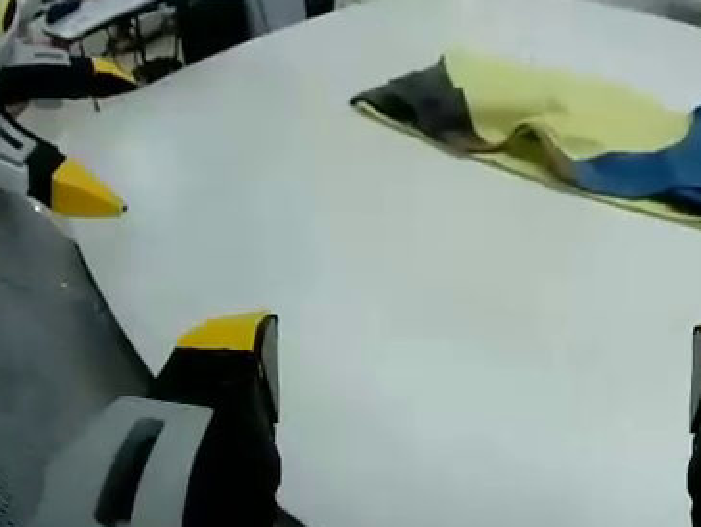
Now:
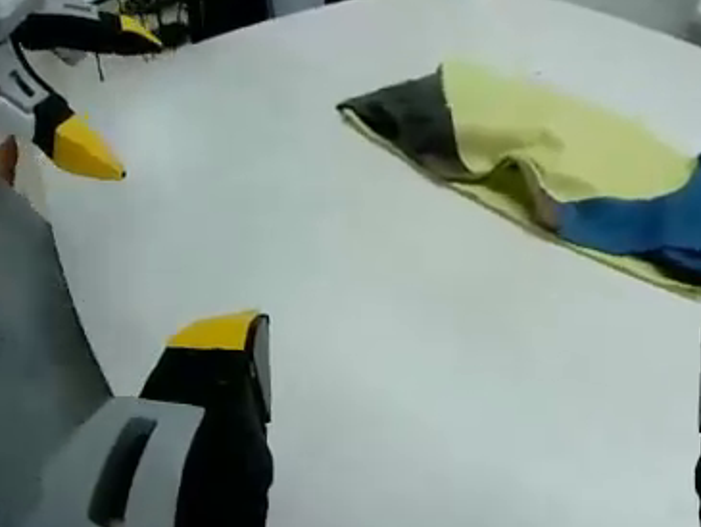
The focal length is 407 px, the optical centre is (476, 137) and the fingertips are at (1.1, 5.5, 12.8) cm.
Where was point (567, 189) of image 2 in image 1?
[580, 148]
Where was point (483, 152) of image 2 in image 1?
[496, 125]
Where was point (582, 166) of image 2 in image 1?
[591, 127]
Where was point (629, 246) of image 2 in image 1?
[644, 190]
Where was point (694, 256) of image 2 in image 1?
out of view
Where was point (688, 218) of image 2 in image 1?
[693, 163]
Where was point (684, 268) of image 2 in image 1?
[698, 203]
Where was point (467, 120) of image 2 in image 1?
[478, 97]
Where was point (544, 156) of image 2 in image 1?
[555, 122]
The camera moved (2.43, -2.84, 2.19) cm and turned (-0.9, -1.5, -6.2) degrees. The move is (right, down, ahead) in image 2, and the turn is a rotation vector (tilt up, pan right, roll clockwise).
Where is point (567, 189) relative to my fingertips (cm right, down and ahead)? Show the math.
Same point in image 1: (580, 148)
Lens distortion: small
Corrected for the turn = (580, 148) rotated by (0.9, 1.5, 6.2) degrees = (590, 153)
Parallax in y = 153 − 189 = -36 px
Pixels from centre = 153 − 137 = 16 px
Depth = (focal length × move down − pixels from centre × move ahead) ÷ parallax = (407 × (-2.84) − 16 × 2.19) ÷ (-36) = (-1155.88 − 35.04) ÷ (-36) = -1190.92 ÷ (-36) = 33.1 cm
Right of the camera ≈ 7.6 cm
Down from the camera ≈ 4.4 cm
From the fingertips = (right, down, depth) − fingertips = (7.6, 4.4, 33.1) − (1.1, 5.5, 12.8) = (6.5, -1.1, 20.3) cm
Between the fingers? no
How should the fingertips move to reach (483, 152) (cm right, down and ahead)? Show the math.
Same point in image 1: (496, 125)
Lens distortion: small
Corrected for the turn = (496, 125) rotated by (0.9, 1.5, 6.2) degrees = (508, 121)
Parallax in y = 121 − 152 = -31 px
Pixels from centre = 121 − 137 = -16 px
Depth = (focal length × move down − pixels from centre × move ahead) ÷ parallax = (407 × (-2.84) − (-16) × 2.19) ÷ (-31) = (-1155.88 − (-35.04)) ÷ (-31) = -1120.84 ÷ (-31) = 36.2 cm
Right of the camera = (x − centre x) × depth ÷ focal length = (483 − 476) × 36.2 ÷ 407 = 0.6 cm
Down from the camera = (y − centre y) × depth ÷ focal length = (152 − 137) × 36.2 ÷ 407 = 1.3 cm
From the fingertips = (right, down, depth) − fingertips = (0.6, 1.3, 36.2) − (1.1, 5.5, 12.8) = (-0.5, -4.2, 23.4) cm
Between the fingers? no
